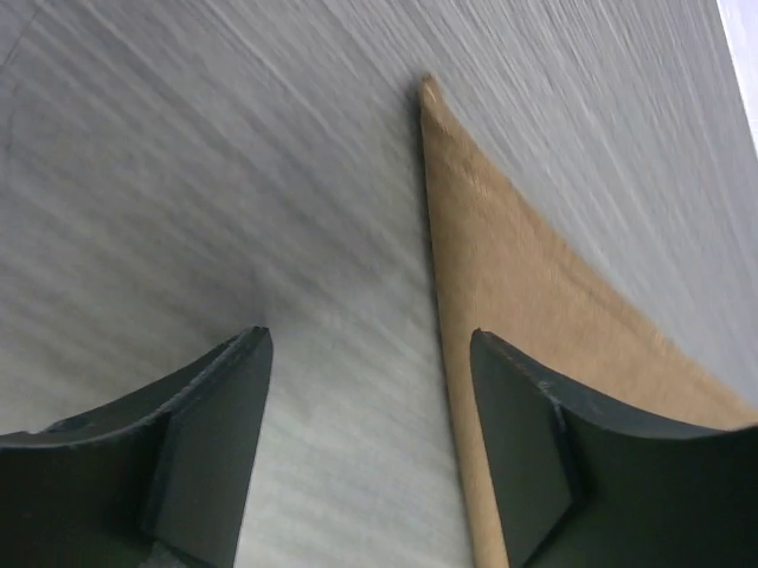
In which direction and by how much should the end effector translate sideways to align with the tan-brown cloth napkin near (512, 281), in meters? Right: 0.062 m.
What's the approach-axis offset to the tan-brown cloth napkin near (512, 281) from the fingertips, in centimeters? 5.1 cm.
